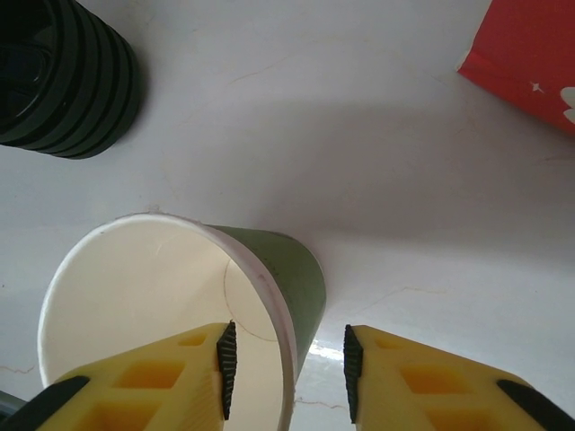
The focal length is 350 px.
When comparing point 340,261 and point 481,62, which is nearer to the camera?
point 481,62

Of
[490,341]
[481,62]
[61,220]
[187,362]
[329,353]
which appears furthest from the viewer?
[61,220]

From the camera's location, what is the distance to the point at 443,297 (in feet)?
0.58

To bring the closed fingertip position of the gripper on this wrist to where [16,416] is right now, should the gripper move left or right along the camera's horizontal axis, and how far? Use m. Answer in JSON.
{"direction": "left", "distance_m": 0.043}

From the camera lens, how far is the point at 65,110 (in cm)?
18.3

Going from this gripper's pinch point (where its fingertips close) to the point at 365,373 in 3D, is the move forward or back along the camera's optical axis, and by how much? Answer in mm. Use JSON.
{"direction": "back", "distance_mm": 19}

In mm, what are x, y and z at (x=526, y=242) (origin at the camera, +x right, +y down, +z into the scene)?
(114, 13, 167)

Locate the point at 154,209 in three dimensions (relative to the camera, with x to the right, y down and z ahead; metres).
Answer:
(-0.087, -0.004, 0.232)

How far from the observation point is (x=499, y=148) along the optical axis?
16.9cm

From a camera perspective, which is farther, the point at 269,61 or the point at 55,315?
the point at 269,61

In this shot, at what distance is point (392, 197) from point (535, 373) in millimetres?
107

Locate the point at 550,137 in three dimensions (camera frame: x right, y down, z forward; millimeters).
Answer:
(123, -36, 163)

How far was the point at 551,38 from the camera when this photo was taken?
0.11m

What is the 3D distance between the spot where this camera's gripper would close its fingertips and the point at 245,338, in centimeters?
12.0

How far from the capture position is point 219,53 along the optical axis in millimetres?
216

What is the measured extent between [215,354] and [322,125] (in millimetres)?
150

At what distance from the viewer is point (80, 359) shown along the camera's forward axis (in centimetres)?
12.1

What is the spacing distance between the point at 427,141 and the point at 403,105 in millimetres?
22

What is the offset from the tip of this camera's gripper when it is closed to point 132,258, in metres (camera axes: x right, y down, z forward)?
(-0.058, -0.018, 0.036)

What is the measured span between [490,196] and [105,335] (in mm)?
180

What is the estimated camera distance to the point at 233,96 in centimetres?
21.3

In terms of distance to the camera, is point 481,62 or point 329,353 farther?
point 329,353

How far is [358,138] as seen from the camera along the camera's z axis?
19.0 centimetres

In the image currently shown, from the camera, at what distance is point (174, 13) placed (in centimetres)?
22.5

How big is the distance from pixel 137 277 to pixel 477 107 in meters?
0.17

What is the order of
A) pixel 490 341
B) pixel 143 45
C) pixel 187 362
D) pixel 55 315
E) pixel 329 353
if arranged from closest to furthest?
pixel 187 362
pixel 55 315
pixel 490 341
pixel 329 353
pixel 143 45

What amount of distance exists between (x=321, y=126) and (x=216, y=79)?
2.92 inches
